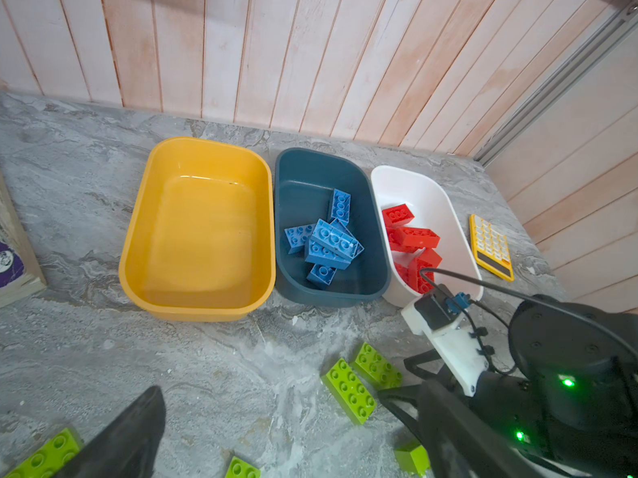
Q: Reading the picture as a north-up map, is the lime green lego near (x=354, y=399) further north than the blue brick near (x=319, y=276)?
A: no
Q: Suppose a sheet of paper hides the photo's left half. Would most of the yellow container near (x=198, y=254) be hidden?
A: yes
